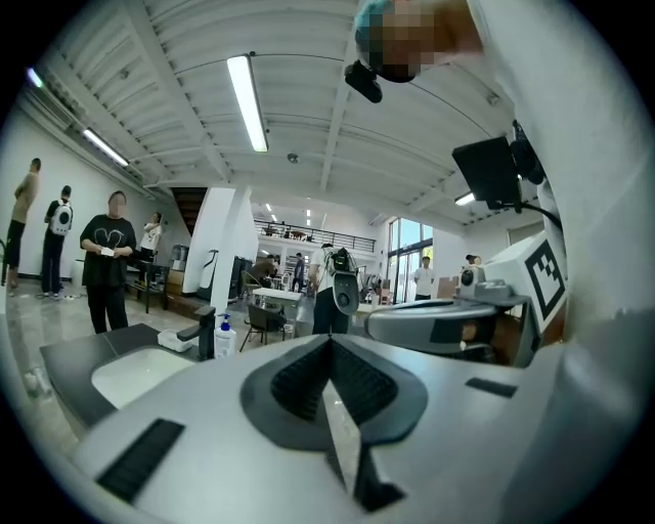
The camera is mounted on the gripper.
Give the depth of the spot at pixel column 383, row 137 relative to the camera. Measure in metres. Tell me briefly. 1.31m, roughly.
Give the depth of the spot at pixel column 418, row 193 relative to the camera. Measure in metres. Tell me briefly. 2.15m, roughly.
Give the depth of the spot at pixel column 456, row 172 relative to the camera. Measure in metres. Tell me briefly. 1.44m, roughly.
